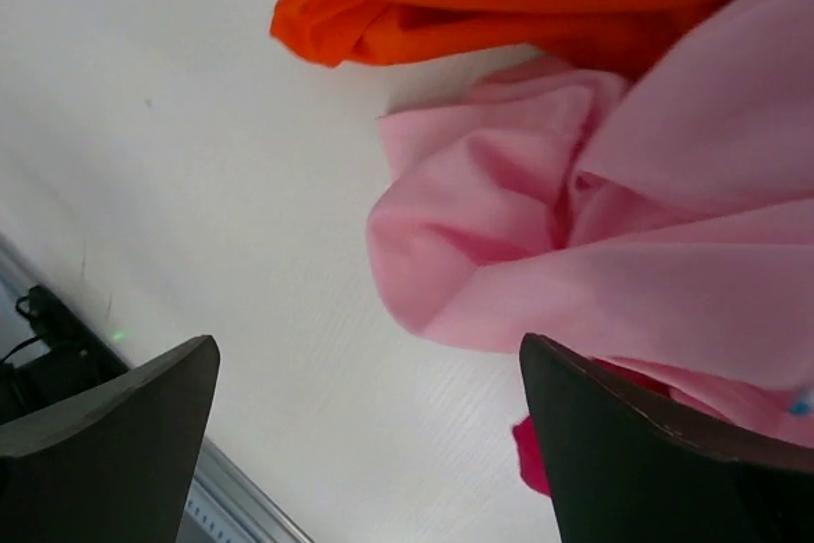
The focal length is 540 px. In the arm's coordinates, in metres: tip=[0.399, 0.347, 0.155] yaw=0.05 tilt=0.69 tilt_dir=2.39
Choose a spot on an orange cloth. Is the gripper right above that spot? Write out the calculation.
Orange cloth: at (602, 4)
Spot straight below the gripper: (476, 248)
Gap right in the picture ≈ 0.035 m
Gap up in the picture ≈ 0.087 m
Picture right, in the arm's axes = (cos(yaw), sin(yaw)) = (cos(0.05), sin(0.05)) = (0.999, 0.050)
Picture up, in the arm's axes = (-sin(yaw), cos(yaw)) = (-0.050, 0.999)
Move = gap right · picture right + gap up · picture up = 0.035 · (0.999, 0.050) + 0.087 · (-0.050, 0.999) = (0.031, 0.089) m
Goal = tip + move = (0.399, 0.347) + (0.031, 0.089) = (0.430, 0.436) m
Distance to move = √(0.031² + 0.089²) = 0.094 m
Lined up (within 0.02 m)? 0.094 ≥ 0.02, so no
